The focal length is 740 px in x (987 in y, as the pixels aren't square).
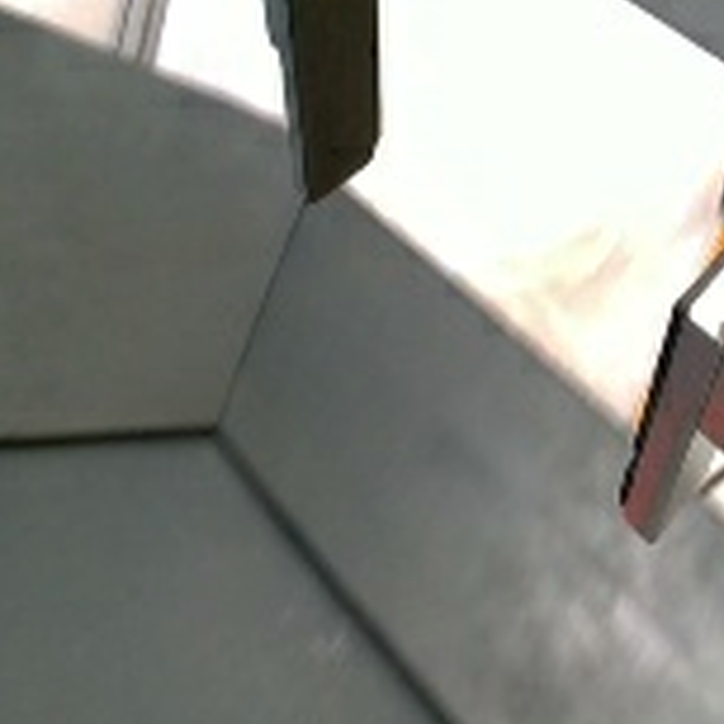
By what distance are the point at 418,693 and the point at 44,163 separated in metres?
0.349

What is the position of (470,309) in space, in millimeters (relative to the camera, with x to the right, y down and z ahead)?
(86, -30, 583)

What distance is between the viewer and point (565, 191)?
0.628 m

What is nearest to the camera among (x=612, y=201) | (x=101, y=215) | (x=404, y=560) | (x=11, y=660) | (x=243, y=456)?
(x=11, y=660)

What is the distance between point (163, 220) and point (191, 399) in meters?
0.101

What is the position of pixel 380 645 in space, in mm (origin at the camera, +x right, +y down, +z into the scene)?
(13, 139, 475)

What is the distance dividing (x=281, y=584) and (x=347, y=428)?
0.356ft

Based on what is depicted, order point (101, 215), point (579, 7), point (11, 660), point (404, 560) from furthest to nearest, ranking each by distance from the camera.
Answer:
point (579, 7)
point (101, 215)
point (404, 560)
point (11, 660)

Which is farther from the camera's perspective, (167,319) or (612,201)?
(612,201)

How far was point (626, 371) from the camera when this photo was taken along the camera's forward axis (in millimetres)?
601

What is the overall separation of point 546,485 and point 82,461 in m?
0.306

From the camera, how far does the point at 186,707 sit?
37.2 cm

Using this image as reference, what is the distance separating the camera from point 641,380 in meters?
0.593

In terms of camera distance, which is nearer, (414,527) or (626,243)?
(414,527)

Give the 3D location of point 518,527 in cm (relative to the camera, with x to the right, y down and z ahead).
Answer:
(10.6, 8.4, 48.9)

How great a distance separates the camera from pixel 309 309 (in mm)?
616

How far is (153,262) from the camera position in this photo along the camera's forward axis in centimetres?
55.6

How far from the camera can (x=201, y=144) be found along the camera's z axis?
0.605 m

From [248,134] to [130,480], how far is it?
0.838 ft

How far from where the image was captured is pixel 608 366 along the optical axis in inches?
23.98

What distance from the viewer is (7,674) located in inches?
13.53

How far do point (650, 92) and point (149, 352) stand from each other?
415 mm

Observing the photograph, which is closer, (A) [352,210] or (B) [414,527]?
(B) [414,527]
